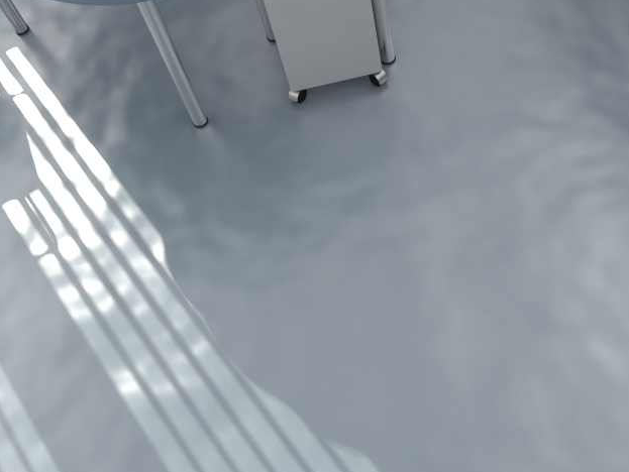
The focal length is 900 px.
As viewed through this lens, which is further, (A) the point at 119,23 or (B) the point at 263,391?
(A) the point at 119,23

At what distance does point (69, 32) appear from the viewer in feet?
12.6

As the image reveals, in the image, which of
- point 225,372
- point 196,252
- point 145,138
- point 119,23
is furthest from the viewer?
point 119,23

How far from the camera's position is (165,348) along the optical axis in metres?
3.01

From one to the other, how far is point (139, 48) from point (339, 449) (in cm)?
192

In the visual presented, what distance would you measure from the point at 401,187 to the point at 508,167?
0.37 m

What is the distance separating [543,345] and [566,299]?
18 cm

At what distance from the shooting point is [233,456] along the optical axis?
2.79 metres

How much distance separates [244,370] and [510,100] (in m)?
1.37

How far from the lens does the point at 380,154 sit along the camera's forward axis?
3249mm

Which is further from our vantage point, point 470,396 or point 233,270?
point 233,270

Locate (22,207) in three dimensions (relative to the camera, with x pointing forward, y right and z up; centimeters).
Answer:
(341, -112, 11)

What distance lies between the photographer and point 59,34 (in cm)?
385

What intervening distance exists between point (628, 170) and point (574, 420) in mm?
899

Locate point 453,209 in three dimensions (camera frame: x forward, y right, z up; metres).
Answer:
(3.09, 0.48, 0.09)

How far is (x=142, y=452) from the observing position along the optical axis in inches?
112

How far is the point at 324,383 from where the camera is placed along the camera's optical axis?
2852mm

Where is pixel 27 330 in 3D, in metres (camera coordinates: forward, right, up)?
(3.14, -1.01, -0.33)

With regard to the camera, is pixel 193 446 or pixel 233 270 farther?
pixel 233 270

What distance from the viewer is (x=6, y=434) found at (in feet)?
9.68

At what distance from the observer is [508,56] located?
3370mm

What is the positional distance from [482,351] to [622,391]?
422 mm

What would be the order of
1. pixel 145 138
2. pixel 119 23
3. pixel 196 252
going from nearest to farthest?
1. pixel 196 252
2. pixel 145 138
3. pixel 119 23
